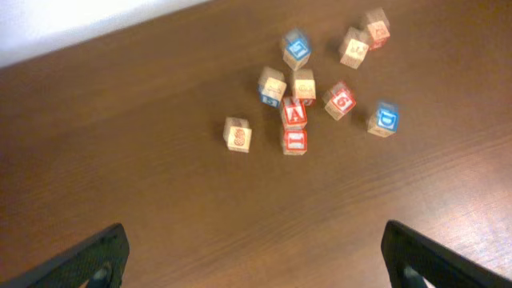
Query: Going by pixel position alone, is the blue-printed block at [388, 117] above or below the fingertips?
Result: Above
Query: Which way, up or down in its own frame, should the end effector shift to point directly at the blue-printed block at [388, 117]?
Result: Down
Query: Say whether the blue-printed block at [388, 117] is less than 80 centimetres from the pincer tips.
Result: Yep
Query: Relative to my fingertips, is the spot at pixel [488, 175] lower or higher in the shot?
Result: Higher
